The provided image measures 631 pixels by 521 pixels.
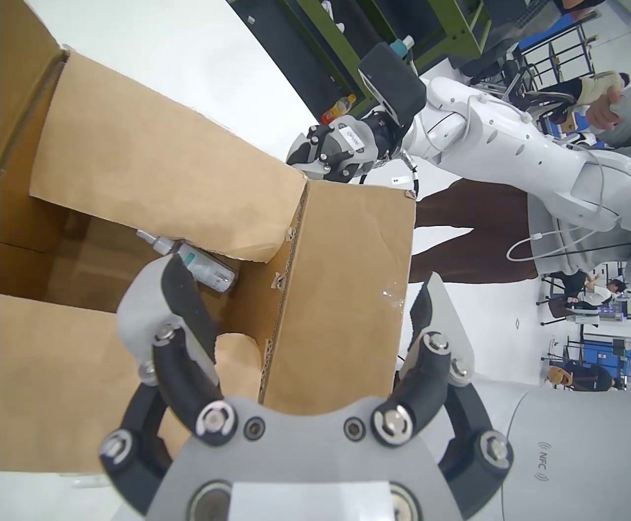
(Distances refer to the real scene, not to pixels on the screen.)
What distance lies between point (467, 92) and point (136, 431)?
18.02 inches

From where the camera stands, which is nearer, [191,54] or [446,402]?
[446,402]

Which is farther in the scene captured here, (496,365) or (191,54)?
(496,365)

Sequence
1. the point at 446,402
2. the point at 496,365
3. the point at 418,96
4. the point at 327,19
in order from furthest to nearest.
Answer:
the point at 496,365 > the point at 327,19 > the point at 418,96 > the point at 446,402

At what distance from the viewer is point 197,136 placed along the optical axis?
216 mm

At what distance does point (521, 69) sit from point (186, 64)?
4058mm

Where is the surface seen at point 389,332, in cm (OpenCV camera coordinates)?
(7.8, 6.5, 22.1)

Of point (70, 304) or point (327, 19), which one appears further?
point (327, 19)

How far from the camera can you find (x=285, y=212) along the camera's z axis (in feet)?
0.873

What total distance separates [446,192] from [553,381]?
4.668m

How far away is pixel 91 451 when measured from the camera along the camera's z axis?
0.156 meters

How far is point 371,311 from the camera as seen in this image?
228 mm

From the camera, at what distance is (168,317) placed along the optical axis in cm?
8.0

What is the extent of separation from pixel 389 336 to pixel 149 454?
0.200m

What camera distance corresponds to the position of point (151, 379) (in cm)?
7.4

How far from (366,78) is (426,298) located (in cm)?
21.8

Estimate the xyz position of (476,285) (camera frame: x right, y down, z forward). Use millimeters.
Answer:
(1691, 223, 2285)

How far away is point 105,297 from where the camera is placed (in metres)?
0.282

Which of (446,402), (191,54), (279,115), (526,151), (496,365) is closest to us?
(446,402)

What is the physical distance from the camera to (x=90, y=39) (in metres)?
0.282

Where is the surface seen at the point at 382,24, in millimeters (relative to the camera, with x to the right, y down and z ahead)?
(316, -996, 917)

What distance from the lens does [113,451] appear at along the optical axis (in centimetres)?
5.8

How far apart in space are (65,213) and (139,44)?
27.1 cm
